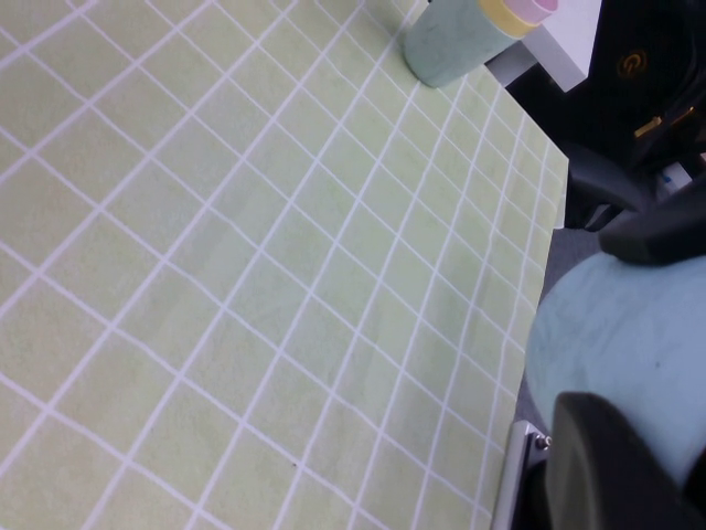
depth reading for the surface at [103, 443] = 10.6 inches
the surface at [31, 232] distance from lens = 11.3 inches
the surface at [655, 477] to the surface at [103, 443] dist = 9.2 inches
